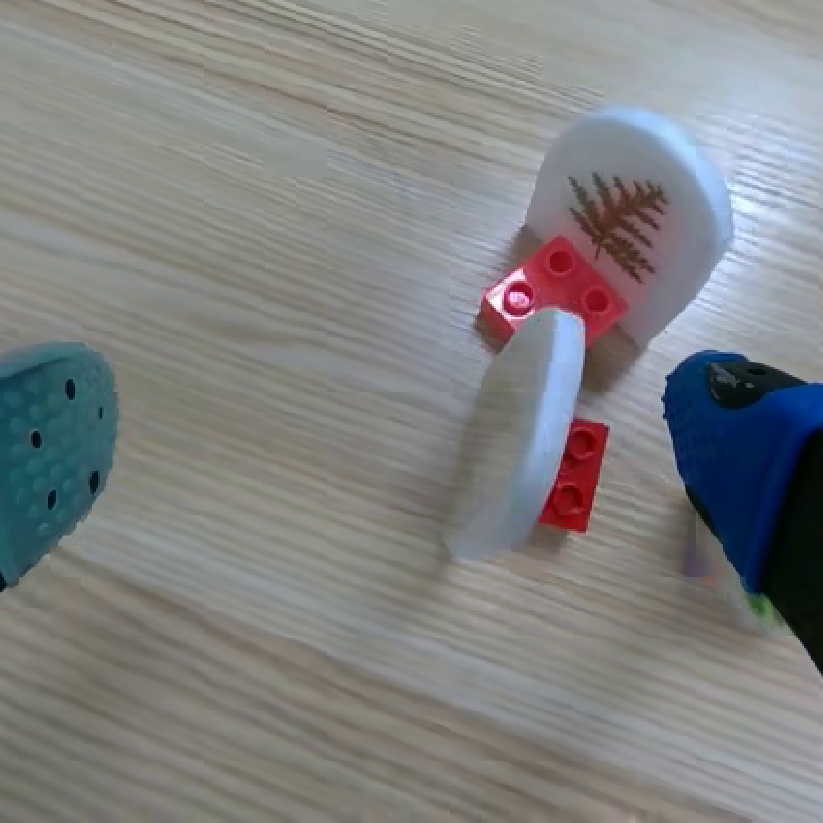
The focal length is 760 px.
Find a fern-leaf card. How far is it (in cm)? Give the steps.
Pixel: (627, 187)
Opposite edges: (564, 134), (702, 283)
Apparent size = sqrt((702 - 564)^2 + (283 - 134)^2) = 203 px
True size ≈ 5.4 cm
Distance from the camera = focal length * true size / apparent size = 760 * 5.4 / 203 = 20.2 cm
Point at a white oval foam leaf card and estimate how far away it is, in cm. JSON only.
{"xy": [512, 458], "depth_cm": 16.0}
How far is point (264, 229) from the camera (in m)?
0.26
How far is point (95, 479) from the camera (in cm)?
11.3
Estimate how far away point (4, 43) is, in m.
0.26
